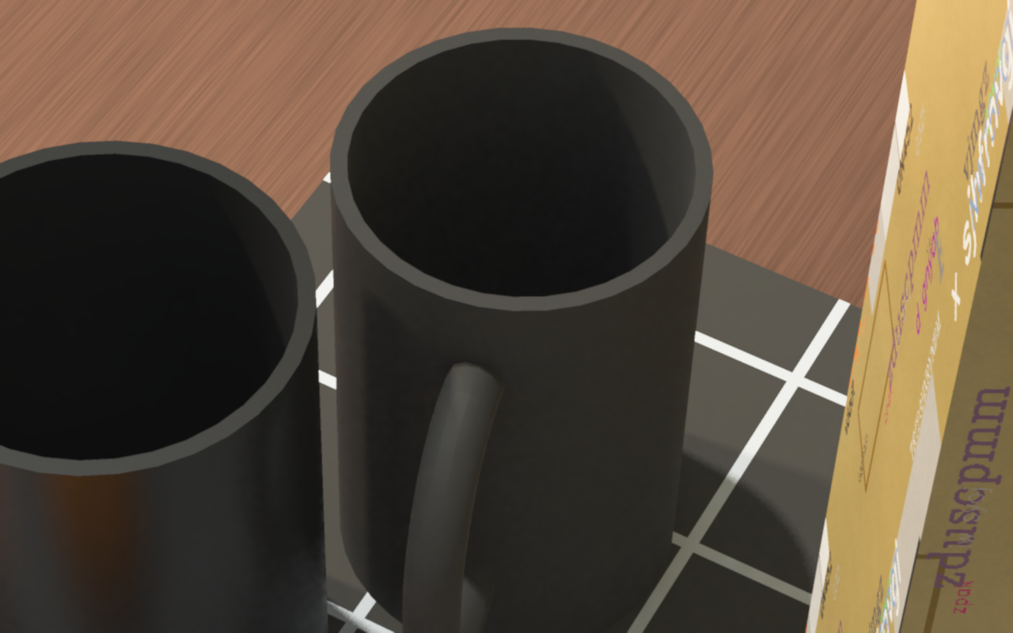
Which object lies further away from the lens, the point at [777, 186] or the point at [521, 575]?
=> the point at [777, 186]
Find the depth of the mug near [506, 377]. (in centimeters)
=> around 52.8cm
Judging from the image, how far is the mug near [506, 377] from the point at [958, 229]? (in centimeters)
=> around 18.0cm
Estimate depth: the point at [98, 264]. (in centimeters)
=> around 54.8cm
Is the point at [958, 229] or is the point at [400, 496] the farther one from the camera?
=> the point at [400, 496]
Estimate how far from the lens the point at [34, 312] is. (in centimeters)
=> around 55.1cm
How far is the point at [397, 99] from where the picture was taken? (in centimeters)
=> around 55.3cm
